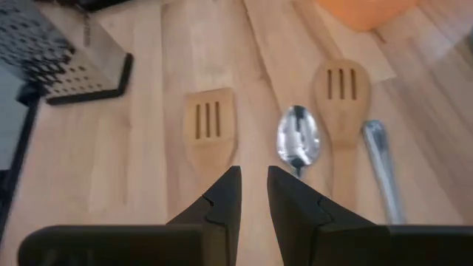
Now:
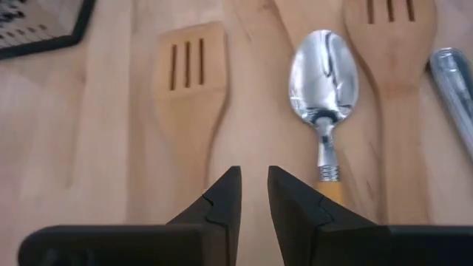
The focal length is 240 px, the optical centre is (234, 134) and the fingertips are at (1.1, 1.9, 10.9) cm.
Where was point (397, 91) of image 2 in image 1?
[343, 147]
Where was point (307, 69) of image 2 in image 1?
[288, 129]
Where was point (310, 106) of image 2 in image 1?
[289, 155]
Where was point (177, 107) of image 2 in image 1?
[201, 152]
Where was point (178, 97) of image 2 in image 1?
[202, 144]
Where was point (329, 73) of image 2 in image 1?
[302, 133]
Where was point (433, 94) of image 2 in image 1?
[364, 150]
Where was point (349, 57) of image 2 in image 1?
[314, 124]
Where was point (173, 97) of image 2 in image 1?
[198, 144]
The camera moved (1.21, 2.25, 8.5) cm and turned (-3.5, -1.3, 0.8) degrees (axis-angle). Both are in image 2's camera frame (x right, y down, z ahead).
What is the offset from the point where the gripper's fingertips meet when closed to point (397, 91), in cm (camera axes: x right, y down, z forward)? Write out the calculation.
Match in image 1: (343, 147)
Lens distortion: small
Corrected for the turn = (343, 147) rotated by (3.5, 1.3, -0.8) degrees = (350, 131)
Disparity in x = 350 − 397 = -47 px
Pixels from centre = 350 − 234 = 116 px
Depth = (focal length × move right − pixels from centre × move ahead) ÷ disparity = (240 × 1.21 − 116 × 8.5) ÷ (-47) = (290.4 − 986) ÷ (-47) = -695.6 ÷ (-47) = 14.8 cm
Right of the camera ≈ 10.2 cm
Down from the camera ≈ -2.6 cm
Offset = (right, down, depth) − fingertips = (10.2, -2.6, 14.8) − (1.1, 1.9, 10.9) = (9.1, -4.5, 3.9) cm
Would closing now pinch that exact spot? no
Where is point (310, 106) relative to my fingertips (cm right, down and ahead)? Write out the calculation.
Match in image 1: (289, 155)
Lens distortion: small
Corrected for the turn = (289, 155) rotated by (3.5, 1.3, -0.8) degrees = (295, 140)
Disparity in y = 140 − 106 = 34 px
Pixels from centre = 140 − 134 = 6 px
Depth = (focal length × move down − pixels from centre × move ahead) ÷ disparity = (240 × 2.25 − 6 × 8.5) ÷ 34 = (540 − 51) ÷ 34 = 489 ÷ 34 = 14.4 cm
Right of the camera = (x − centre x) × depth ÷ focal length = (310 − 234) × 14.4 ÷ 240 = 4.6 cm
Down from the camera = (y − centre y) × depth ÷ focal length = (106 − 134) × 14.4 ÷ 240 = -1.7 cm
Offset = (right, down, depth) − fingertips = (4.6, -1.7, 14.4) − (1.1, 1.9, 10.9) = (3.5, -3.6, 3.5) cm
Would closing now pinch that exact spot? no
